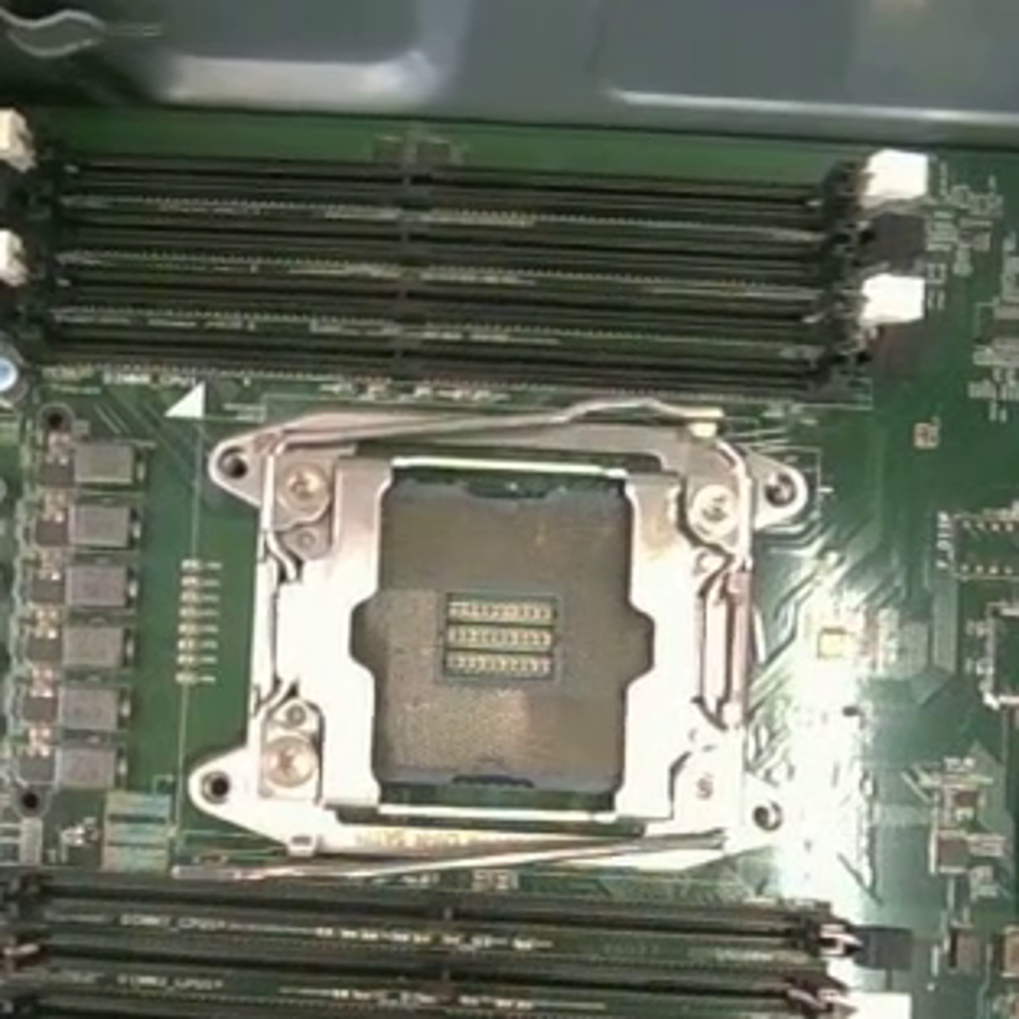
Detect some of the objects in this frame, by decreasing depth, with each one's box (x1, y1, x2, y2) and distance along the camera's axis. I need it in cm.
- black RAM slot: [36, 329, 840, 397], 22.5 cm
- black RAM slot: [29, 212, 833, 270], 22.3 cm
- silver CPU socket: [189, 400, 811, 853], 22.1 cm

